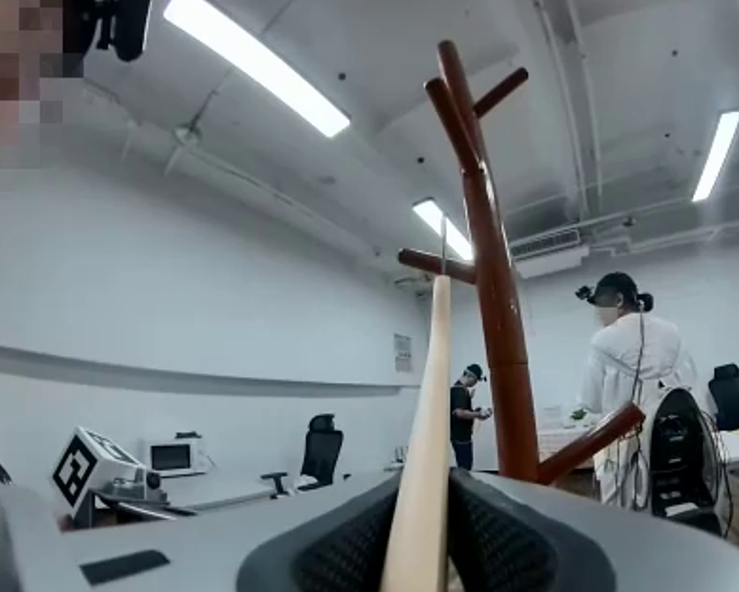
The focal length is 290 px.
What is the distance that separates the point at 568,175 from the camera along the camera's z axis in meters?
2.482

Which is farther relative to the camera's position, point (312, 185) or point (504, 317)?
point (312, 185)

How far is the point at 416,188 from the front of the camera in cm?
287.1

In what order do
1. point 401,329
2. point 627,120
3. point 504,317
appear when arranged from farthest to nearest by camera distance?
point 401,329
point 627,120
point 504,317

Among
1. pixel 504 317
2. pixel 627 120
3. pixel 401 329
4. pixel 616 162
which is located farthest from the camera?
pixel 401 329

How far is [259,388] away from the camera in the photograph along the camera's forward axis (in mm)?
2498

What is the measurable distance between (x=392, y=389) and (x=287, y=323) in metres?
1.796

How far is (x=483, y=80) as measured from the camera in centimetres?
180.3

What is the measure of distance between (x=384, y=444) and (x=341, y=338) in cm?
152.0

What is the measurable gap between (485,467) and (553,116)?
14.057 ft

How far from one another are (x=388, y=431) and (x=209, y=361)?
7.876ft

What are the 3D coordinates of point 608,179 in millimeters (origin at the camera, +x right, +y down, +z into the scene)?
(2697, -1474, 2524)

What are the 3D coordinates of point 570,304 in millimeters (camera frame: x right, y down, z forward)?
(2652, 69, 3206)

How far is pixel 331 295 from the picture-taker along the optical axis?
337.0 centimetres

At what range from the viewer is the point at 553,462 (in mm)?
153

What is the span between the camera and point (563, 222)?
3217 mm

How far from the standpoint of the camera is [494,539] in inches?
2.39

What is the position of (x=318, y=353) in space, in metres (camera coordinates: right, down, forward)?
(-0.550, 0.602, 3.033)

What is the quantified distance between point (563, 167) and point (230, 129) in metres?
3.084

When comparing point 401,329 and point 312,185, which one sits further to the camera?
point 401,329

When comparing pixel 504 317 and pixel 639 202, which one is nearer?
pixel 504 317

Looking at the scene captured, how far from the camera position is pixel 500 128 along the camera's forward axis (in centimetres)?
216.5

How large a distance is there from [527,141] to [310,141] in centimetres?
191.0
